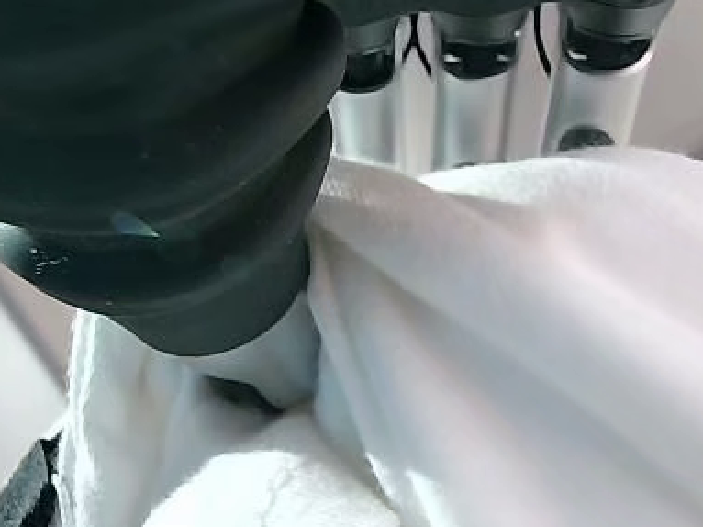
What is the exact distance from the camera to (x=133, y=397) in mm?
87

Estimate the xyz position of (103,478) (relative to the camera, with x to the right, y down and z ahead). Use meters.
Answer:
(-0.037, 0.032, 0.084)

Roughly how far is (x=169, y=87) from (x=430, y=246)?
0.120 feet

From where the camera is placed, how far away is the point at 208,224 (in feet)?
0.216

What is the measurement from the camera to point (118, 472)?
84mm

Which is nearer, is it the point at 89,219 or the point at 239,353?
the point at 89,219

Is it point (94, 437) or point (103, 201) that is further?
point (94, 437)

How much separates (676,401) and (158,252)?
0.063 metres

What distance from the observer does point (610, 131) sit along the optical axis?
0.136m

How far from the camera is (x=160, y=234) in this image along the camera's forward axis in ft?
0.207

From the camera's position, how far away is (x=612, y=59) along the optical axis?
0.122 meters

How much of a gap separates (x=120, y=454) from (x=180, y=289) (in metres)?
0.036

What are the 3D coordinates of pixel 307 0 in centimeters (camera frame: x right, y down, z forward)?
(-0.4, -2.7, 6.5)

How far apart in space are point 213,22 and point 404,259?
35 mm

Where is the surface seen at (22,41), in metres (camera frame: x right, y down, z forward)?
(-0.025, -0.016, 0.048)

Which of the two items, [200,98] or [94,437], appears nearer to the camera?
[200,98]

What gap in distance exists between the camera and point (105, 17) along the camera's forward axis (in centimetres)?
4.8

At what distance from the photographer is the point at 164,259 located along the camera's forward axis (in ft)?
0.214

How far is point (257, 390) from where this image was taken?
84mm
